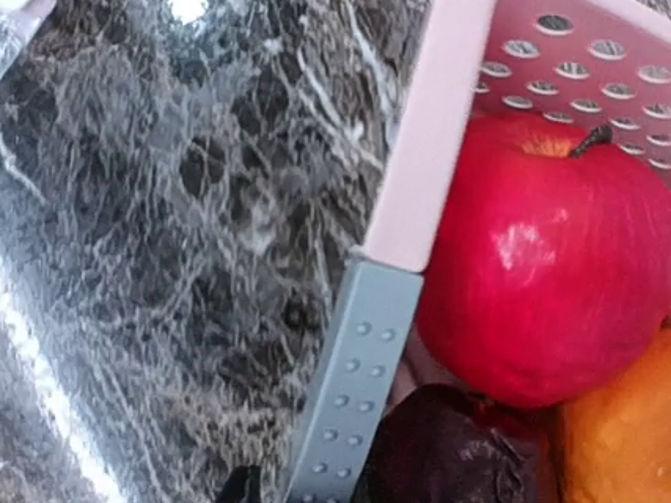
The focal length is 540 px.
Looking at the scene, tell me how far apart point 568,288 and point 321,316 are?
86 millimetres

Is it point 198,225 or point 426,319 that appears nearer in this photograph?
point 426,319

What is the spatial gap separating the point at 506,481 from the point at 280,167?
0.369ft

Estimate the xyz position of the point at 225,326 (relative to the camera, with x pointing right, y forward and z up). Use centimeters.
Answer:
(-3.5, 16.7, -2.4)

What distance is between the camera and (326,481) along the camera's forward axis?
7.9 centimetres

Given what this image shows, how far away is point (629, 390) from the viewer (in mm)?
127

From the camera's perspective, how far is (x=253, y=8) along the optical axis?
0.540 feet

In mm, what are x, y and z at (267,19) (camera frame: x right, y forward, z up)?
(-22, 165, 76)

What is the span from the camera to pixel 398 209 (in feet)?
0.269

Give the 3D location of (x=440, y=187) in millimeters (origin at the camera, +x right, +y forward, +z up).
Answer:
(16, 83, 10)

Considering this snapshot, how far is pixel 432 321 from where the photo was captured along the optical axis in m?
0.122

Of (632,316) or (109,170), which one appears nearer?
(632,316)

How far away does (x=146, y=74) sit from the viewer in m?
0.161

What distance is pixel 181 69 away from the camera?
162 mm

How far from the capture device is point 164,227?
0.164 m

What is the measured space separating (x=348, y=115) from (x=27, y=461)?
16.4 cm

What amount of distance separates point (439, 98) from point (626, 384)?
97mm

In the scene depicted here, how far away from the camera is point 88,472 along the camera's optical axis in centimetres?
16.3

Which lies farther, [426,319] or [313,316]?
[313,316]

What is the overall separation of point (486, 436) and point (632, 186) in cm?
6.7

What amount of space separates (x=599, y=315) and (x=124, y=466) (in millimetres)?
152
